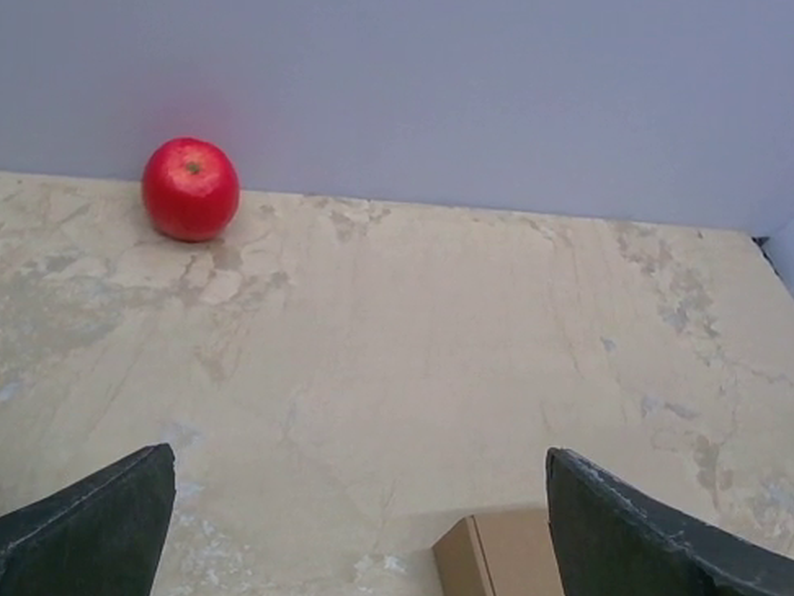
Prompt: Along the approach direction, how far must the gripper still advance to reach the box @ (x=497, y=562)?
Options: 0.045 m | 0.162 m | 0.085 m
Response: 0.085 m

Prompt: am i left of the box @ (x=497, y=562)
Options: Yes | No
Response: Yes

